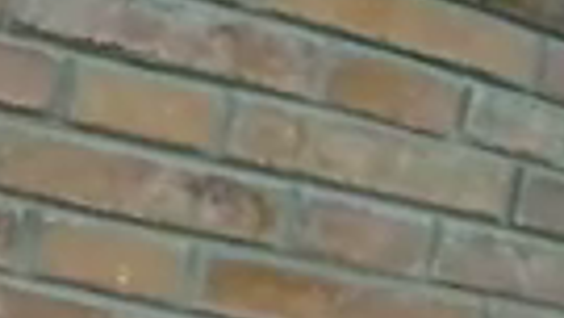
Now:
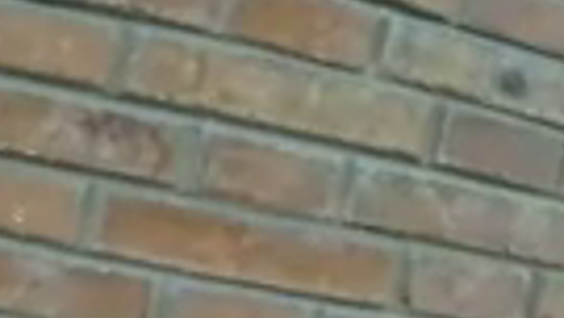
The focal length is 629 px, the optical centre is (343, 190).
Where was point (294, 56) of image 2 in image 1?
[385, 123]
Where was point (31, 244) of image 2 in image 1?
[132, 303]
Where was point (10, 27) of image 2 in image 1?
[115, 91]
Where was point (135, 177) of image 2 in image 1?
[236, 238]
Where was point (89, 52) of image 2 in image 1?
[193, 117]
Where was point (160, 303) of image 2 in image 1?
out of view
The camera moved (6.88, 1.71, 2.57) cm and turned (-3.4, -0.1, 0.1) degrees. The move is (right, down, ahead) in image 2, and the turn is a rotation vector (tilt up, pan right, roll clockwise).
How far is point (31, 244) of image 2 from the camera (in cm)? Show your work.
Match in image 1: (132, 303)
Lens distortion: too large to triangulate
Estimated depth ≈ 41.6 cm
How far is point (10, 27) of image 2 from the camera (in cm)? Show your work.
Match in image 1: (115, 91)
Lens distortion: too large to triangulate
Estimated depth ≈ 40.0 cm
